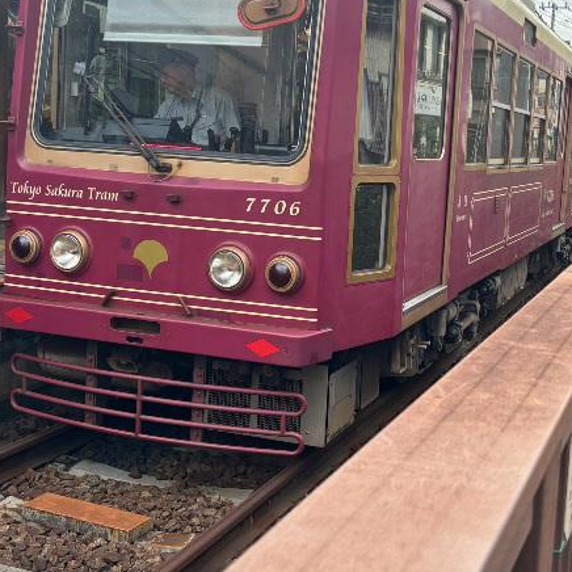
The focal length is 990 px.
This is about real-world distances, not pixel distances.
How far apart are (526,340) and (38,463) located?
12.5 feet

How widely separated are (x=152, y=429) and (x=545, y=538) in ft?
15.3

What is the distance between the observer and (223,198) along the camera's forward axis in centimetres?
499

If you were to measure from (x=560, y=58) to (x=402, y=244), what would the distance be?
6.07 metres

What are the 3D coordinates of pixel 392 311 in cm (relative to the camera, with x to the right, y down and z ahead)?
(59, 14, 544)

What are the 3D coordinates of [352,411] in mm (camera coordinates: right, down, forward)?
(374, 704, 5628)

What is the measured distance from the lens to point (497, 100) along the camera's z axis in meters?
7.33

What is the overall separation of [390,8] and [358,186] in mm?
957

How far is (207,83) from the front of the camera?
16.4 ft

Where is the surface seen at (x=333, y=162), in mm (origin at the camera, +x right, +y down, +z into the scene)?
(237, -613, 4860)

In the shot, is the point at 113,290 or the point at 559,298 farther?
the point at 113,290

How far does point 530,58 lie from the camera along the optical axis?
855 centimetres

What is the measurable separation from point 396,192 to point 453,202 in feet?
3.57

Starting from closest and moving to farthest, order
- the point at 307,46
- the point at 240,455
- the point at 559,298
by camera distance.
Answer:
the point at 559,298, the point at 307,46, the point at 240,455

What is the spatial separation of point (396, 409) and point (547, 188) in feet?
15.6

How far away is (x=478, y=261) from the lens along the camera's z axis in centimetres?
727

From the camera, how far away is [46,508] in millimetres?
4741

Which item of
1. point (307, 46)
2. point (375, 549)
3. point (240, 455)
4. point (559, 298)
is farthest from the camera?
point (240, 455)

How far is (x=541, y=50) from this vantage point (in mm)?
9146

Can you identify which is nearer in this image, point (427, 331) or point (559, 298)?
point (559, 298)

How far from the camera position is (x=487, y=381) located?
73.5 inches

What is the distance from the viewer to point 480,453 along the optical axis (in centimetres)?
141

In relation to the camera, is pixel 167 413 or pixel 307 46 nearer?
pixel 307 46
